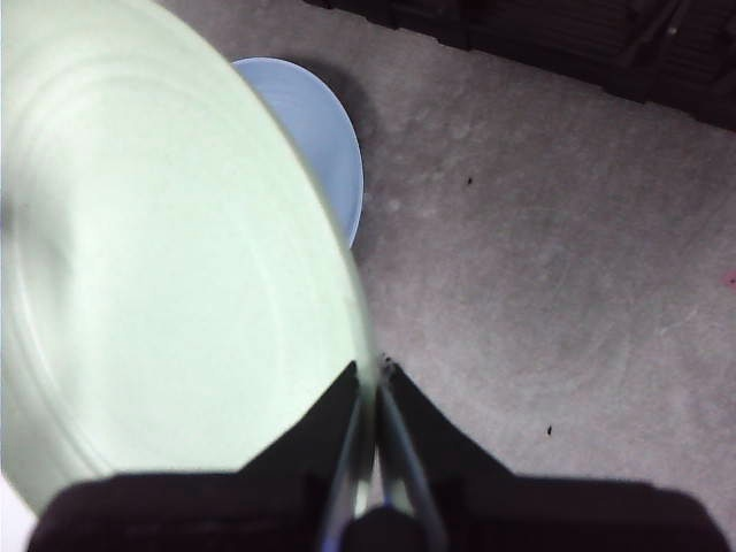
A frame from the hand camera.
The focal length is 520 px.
**Question:** Depth check: is pixel (545, 83) in front of pixel (94, 89) from the camera's point of view? Answer yes or no.
**Answer:** no

**Question:** For the log: distance between pixel (400, 441) and pixel (545, 83) (mm)?
**Answer:** 295 millimetres

**Question:** In three-dimensional space, how far apart are pixel (437, 506) and pixel (192, 61) (mm)?
**Answer:** 130 millimetres

**Question:** Guess how far pixel (400, 441) is from the lens. (Unit: mm)
**Answer:** 93 millimetres

**Question:** Estimate the distance that separates pixel (261, 232) and pixel (66, 505). (Unit: mm)
**Answer:** 106 millimetres

**Question:** Hey, which is nearer the camera, pixel (66, 505) or pixel (192, 61)?
**Answer:** pixel (66, 505)

**Question:** Depth reading at pixel (261, 232) (mm)?
**Answer:** 154 millimetres

**Question:** please estimate depth for pixel (437, 506)
(Unit: mm)
**Answer:** 71 millimetres

